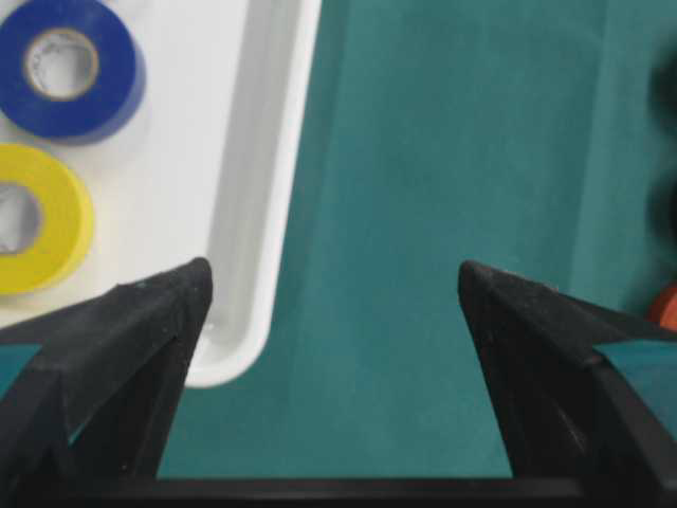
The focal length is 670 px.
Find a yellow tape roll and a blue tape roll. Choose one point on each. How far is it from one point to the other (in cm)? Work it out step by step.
Yellow tape roll: pixel (59, 246), depth ~ 33.3 cm
Blue tape roll: pixel (88, 116), depth ~ 33.7 cm
Offset in the image plane ~ 6.6 cm
Depth offset = 33.7 - 33.3 = 0.4 cm
Distance = sqrt(offset in the image plane**2 + depth offset**2) = sqrt(6.6**2 + 0.4**2) = 6.6 cm
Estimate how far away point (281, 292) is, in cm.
35.6
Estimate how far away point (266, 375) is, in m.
0.353
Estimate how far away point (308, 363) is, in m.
0.354
